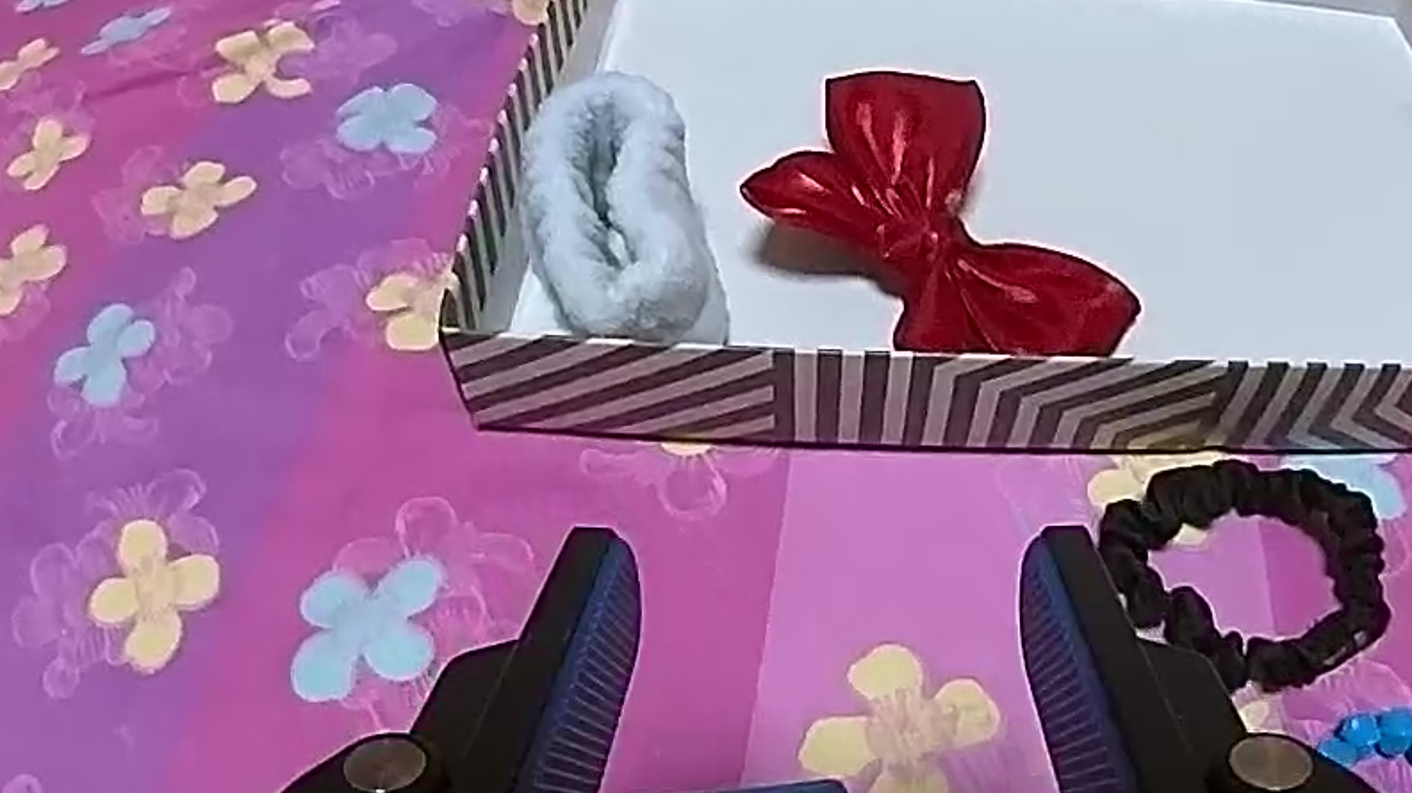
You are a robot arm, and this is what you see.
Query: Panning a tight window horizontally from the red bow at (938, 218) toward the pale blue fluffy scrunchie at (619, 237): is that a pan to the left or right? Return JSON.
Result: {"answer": "left"}
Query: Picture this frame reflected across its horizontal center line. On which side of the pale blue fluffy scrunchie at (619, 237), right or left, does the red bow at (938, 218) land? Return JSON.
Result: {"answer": "right"}
